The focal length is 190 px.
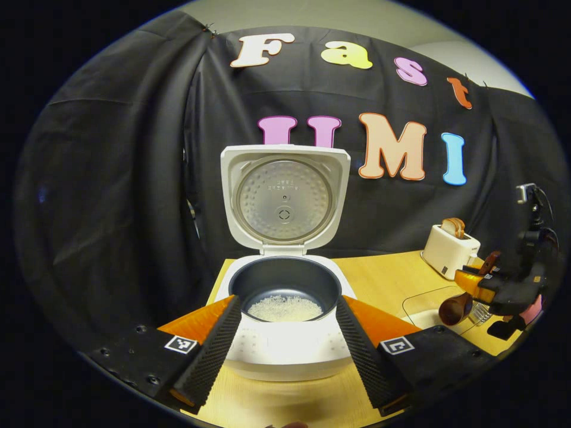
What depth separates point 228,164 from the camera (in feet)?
0.986

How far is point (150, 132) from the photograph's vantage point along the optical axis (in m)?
0.437

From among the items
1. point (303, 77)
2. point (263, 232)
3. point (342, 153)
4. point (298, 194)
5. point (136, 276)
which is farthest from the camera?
point (303, 77)

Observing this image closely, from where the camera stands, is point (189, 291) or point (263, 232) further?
point (189, 291)

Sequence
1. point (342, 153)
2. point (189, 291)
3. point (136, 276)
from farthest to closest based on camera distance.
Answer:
point (189, 291) → point (136, 276) → point (342, 153)

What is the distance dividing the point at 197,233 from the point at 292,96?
707mm

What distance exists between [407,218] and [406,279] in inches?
13.12

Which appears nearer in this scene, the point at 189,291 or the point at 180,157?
the point at 180,157

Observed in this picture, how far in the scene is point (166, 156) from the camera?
1.682ft

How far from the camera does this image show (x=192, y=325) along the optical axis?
0.086m

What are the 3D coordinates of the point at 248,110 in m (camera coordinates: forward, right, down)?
(0.609, -0.140, -0.446)

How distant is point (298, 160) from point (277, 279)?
282mm

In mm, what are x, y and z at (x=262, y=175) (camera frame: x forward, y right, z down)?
(321, -40, -77)

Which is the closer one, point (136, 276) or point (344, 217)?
point (136, 276)

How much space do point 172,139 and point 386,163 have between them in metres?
0.782

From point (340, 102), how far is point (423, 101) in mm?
404

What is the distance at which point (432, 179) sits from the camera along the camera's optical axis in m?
0.627

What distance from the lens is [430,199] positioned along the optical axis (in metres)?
0.656

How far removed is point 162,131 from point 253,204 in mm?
469

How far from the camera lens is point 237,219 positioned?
363 millimetres

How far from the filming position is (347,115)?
1.890ft

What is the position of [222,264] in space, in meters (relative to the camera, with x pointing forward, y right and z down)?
(0.723, -0.261, 0.236)

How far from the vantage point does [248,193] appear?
0.339 meters
